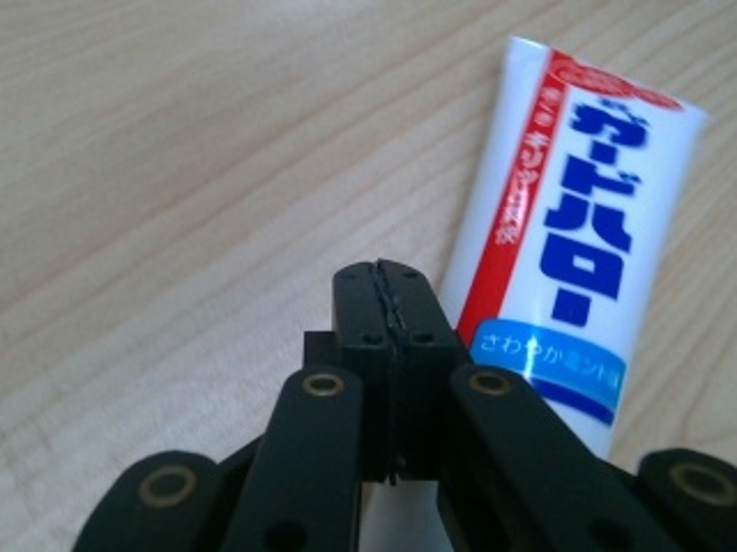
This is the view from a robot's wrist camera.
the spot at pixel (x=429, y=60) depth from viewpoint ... 0.164 metres
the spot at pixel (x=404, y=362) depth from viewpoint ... 0.078 metres
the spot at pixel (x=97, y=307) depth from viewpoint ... 0.127 metres
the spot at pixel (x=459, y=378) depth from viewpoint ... 0.075 metres
